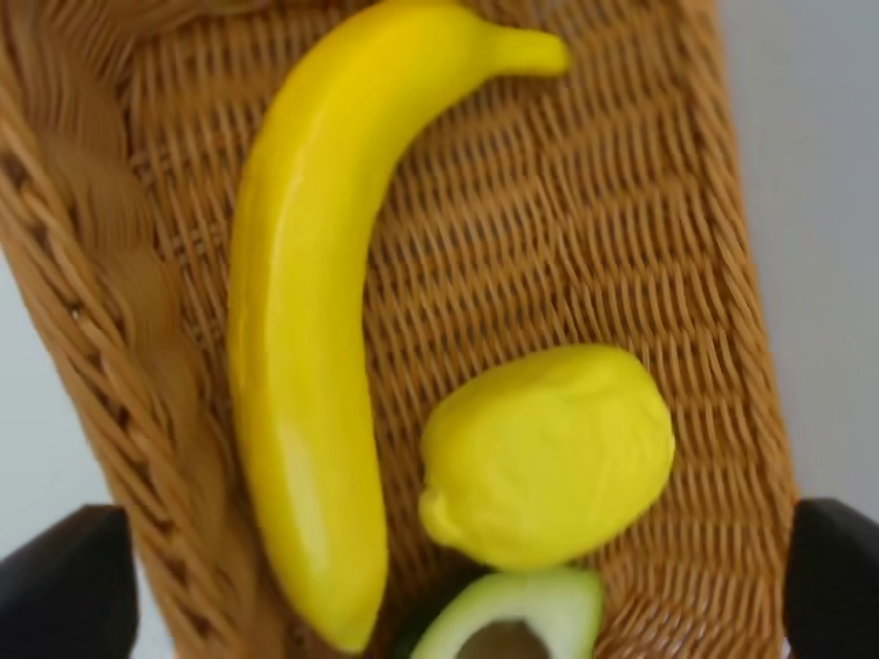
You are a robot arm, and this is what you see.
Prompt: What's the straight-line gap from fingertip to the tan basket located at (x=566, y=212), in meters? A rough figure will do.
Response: 0.18

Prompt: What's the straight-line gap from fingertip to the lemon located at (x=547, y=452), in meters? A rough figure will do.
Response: 0.10

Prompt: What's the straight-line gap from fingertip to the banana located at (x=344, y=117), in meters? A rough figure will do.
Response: 0.13

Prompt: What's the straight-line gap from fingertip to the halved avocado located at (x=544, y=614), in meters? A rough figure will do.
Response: 0.15

